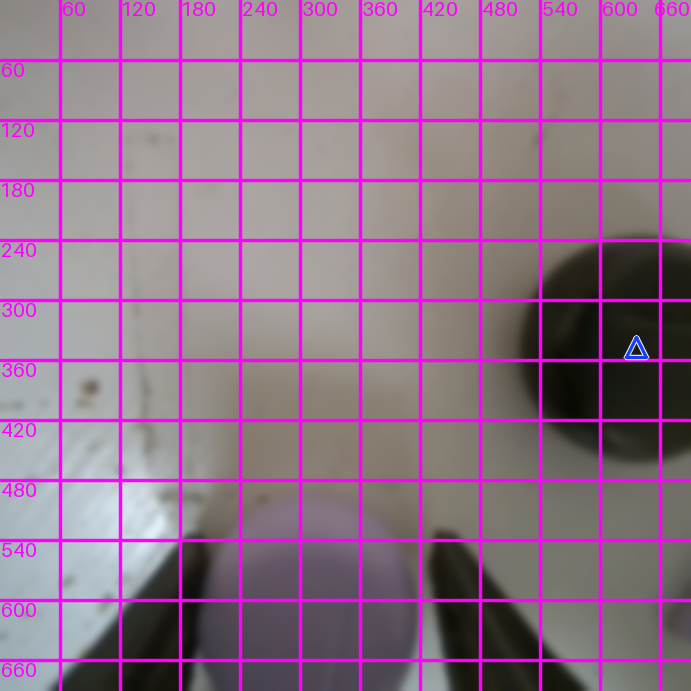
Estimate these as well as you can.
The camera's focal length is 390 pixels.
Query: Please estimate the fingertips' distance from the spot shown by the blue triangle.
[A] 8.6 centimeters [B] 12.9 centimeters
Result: [A]
